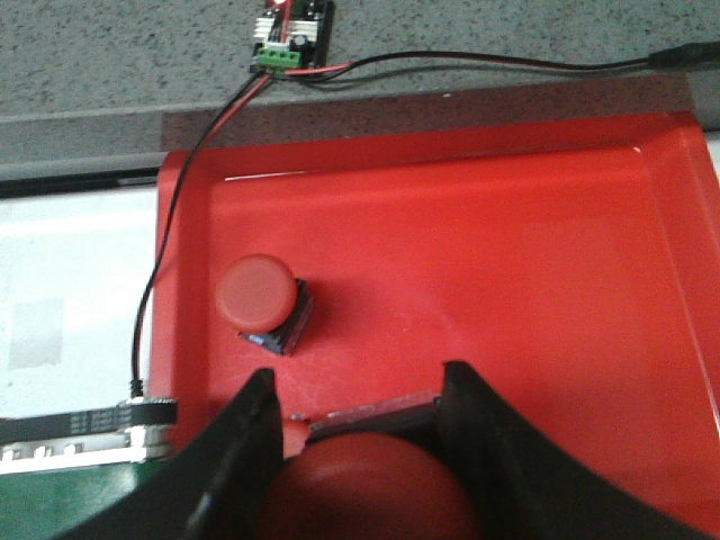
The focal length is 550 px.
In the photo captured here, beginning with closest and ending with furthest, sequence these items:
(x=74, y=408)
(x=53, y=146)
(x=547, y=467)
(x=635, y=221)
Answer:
1. (x=547, y=467)
2. (x=53, y=146)
3. (x=74, y=408)
4. (x=635, y=221)

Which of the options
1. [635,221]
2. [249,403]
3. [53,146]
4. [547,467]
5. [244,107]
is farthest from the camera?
[635,221]

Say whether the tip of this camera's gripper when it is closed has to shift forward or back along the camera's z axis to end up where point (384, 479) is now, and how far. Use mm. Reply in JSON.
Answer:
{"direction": "back", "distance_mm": 30}

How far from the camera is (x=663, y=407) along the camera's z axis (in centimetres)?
30.8

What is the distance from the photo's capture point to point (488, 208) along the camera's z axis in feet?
1.15

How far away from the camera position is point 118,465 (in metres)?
0.24

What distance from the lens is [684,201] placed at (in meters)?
0.33

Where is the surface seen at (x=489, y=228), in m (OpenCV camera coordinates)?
(0.083, -0.018, 0.346)

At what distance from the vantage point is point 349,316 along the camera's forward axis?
0.33 m

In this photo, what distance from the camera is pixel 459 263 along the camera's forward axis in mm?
339

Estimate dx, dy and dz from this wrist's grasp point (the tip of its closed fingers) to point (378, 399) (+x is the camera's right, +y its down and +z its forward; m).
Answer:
(0.010, 0.049, 0.198)

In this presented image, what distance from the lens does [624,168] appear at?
0.36 meters

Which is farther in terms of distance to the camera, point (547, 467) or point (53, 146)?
point (53, 146)

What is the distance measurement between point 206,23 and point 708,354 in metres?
0.33

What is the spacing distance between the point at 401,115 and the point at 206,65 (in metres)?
0.10

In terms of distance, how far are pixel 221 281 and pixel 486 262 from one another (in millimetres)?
163

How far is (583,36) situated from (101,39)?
24.6 cm

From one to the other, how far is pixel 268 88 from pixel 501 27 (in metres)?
0.12

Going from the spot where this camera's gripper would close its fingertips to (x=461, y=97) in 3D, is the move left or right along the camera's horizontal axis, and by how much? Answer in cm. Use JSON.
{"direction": "right", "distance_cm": 5.1}

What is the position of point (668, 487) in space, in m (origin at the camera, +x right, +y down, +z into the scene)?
(0.165, 0.122, 0.295)

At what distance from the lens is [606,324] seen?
0.33 m

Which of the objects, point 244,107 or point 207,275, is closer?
point 244,107

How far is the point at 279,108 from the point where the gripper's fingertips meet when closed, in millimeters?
200

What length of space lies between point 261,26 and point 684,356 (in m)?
0.29

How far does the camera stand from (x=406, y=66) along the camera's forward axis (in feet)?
0.92

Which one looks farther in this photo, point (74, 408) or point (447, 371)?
point (74, 408)

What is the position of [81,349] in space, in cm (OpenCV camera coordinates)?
(-16.2, 5.4, 32.9)
